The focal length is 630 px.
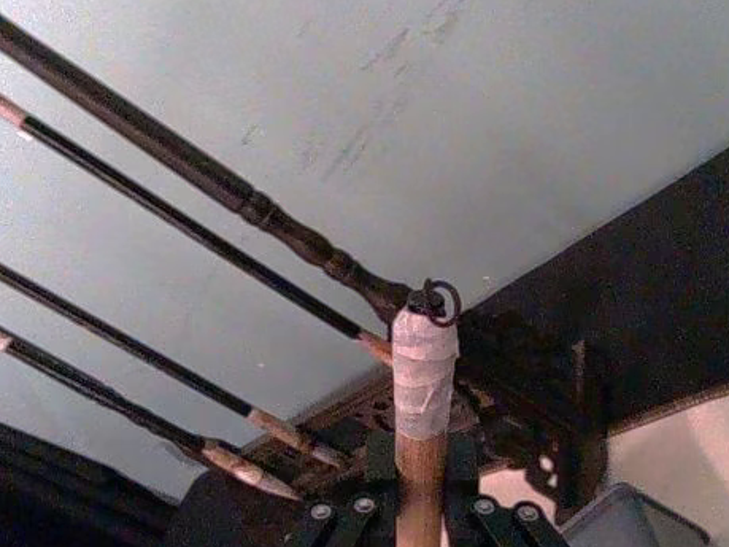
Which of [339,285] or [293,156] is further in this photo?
[339,285]

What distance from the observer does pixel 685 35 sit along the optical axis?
0.312 metres

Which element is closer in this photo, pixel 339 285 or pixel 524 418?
pixel 524 418

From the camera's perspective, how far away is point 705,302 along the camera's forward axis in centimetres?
30.1

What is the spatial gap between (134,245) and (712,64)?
47.7cm

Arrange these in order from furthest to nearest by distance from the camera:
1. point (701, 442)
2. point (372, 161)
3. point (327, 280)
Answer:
point (327, 280), point (372, 161), point (701, 442)

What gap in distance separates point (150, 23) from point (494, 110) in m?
0.223

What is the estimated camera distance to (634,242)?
373 mm

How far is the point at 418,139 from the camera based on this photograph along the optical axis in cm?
40.5

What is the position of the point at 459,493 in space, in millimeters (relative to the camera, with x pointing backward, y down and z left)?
(-145, 51, -22)

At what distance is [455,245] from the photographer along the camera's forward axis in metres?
0.469

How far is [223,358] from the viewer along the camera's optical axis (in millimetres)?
688

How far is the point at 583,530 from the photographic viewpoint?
22.5 cm

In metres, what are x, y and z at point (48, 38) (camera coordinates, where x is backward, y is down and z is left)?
(-0.422, -0.158, 0.213)

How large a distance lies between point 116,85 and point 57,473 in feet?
2.686

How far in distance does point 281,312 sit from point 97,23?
29.1 cm

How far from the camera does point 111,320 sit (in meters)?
0.689
